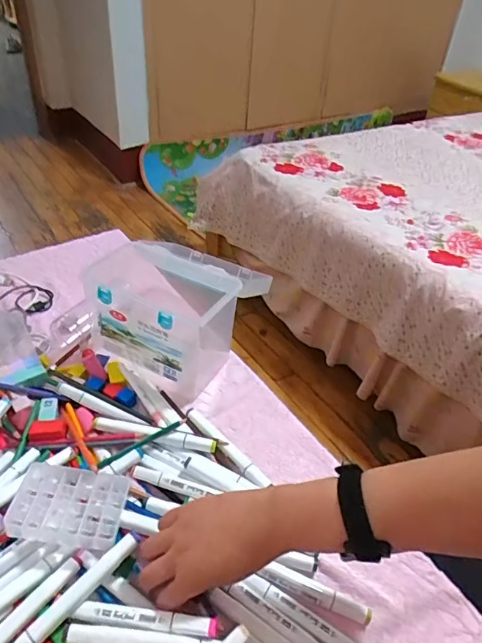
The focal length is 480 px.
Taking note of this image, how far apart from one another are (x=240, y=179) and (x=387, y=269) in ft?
1.990

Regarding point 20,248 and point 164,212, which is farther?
point 164,212

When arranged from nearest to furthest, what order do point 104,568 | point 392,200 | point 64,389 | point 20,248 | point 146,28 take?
1. point 104,568
2. point 64,389
3. point 392,200
4. point 20,248
5. point 146,28

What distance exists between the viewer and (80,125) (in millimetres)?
2443

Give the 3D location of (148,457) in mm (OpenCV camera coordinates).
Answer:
(-112, 164, 573)

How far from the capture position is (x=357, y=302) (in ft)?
3.831

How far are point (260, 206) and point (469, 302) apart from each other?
683mm

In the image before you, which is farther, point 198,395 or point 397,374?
point 397,374

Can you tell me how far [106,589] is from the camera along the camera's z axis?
460 millimetres

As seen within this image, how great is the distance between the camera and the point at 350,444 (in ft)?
4.150

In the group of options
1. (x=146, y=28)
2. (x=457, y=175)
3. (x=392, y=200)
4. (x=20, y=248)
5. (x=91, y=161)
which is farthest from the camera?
(x=91, y=161)

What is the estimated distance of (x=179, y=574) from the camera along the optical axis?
1.387ft

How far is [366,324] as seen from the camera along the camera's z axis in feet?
3.861

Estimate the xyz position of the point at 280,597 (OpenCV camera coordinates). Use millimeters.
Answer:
(39, 269, 463)

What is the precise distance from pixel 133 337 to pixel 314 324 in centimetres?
77.7

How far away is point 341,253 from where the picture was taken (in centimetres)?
118.6

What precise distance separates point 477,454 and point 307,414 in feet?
3.161

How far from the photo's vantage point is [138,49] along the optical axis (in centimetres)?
197.1

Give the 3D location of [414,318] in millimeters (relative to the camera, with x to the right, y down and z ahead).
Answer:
(378, -6, 1039)

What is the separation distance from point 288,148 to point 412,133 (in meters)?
0.521

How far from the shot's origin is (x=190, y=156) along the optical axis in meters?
2.321

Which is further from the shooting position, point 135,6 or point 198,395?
point 135,6

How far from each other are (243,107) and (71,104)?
2.927ft
